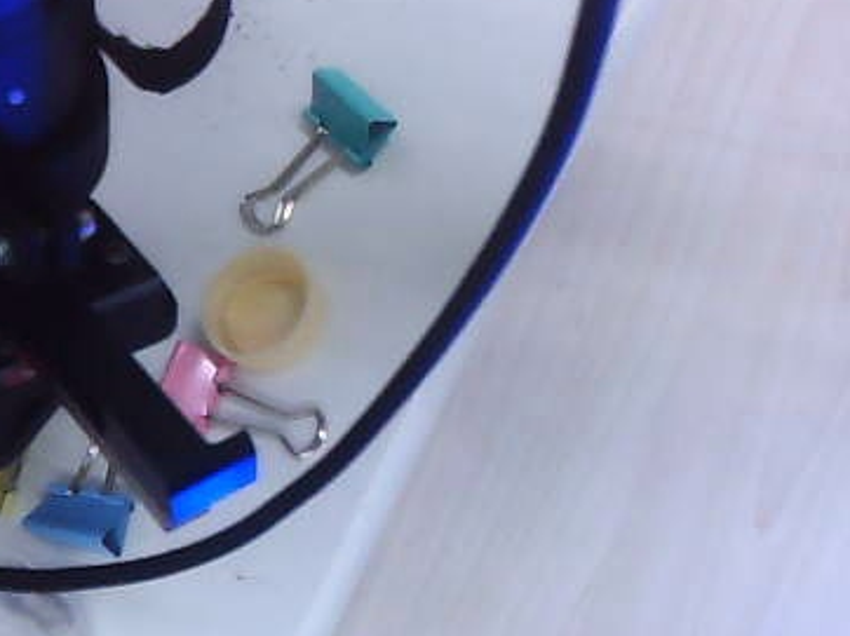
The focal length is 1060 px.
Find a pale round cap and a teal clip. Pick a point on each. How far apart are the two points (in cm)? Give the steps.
Pale round cap: pixel (268, 308), depth: about 29.5 cm
Teal clip: pixel (339, 132), depth: about 30.3 cm
Gap in the image plane: about 5.4 cm
Depth gap = 30.3 - 29.5 = 0.8 cm
Total distance = sqrt(gap in the image plane^2 + depth gap^2) = sqrt(5.4^2 + 0.8^2) = 5.5 cm
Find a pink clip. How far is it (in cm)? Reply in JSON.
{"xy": [200, 386], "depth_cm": 29.1}
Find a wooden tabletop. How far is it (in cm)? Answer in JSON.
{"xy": [712, 379], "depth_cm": 32.5}
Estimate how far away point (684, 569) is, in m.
0.312
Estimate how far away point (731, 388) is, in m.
0.323
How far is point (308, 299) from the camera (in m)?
0.293
